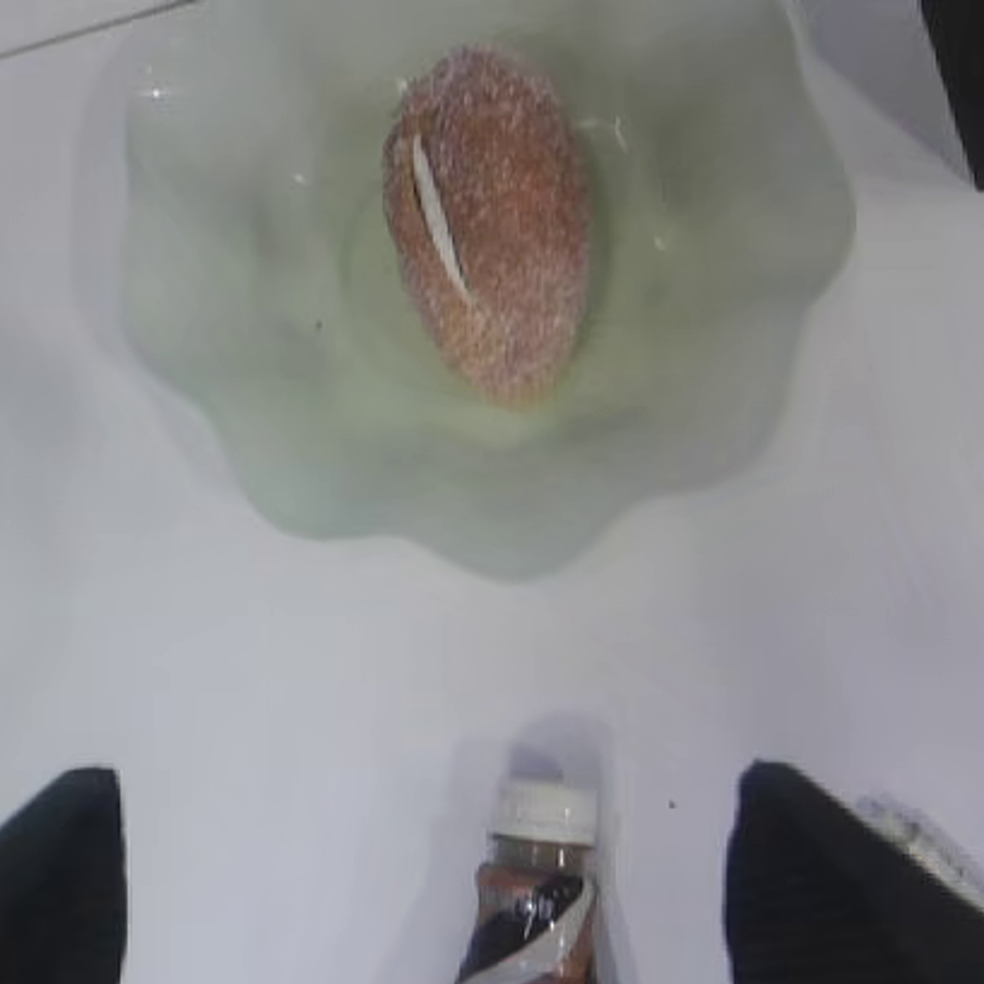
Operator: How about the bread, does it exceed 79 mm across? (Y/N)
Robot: N
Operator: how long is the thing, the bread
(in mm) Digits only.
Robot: 103
